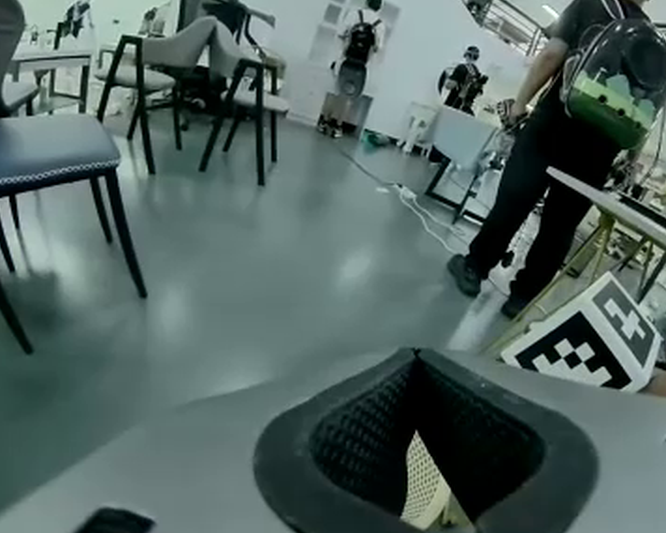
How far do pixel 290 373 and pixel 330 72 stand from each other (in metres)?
3.61

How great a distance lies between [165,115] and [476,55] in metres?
3.86

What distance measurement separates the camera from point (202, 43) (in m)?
1.18

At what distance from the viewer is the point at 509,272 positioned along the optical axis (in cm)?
157.2

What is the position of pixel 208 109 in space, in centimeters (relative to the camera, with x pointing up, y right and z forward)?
(144.9, -128.3, 251.3)

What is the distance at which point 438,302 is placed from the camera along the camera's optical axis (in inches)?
46.50

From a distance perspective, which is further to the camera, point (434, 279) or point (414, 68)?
point (414, 68)

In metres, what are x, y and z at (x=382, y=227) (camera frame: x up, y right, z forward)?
(0.226, 0.283, 1.626)

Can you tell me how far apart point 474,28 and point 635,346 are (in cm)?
535.0

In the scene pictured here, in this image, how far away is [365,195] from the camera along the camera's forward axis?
1.97 metres

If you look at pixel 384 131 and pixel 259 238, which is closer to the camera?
pixel 259 238

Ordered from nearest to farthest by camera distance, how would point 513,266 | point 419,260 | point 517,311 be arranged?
point 517,311 < point 419,260 < point 513,266

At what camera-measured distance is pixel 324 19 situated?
298.1 centimetres

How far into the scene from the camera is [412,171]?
2973 millimetres

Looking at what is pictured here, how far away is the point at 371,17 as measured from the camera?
254.2cm

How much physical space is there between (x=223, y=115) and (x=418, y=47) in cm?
356.4

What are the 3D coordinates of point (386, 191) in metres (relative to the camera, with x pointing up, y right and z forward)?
(0.588, 0.407, 2.156)

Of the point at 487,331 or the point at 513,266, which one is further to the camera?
the point at 513,266

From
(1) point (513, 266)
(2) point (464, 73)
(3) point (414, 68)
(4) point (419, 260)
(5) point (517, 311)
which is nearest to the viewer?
(5) point (517, 311)

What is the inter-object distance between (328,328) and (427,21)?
4.51 m

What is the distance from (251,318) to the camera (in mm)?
900

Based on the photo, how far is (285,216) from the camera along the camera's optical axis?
143.8 centimetres

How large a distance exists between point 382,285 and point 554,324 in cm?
105.2
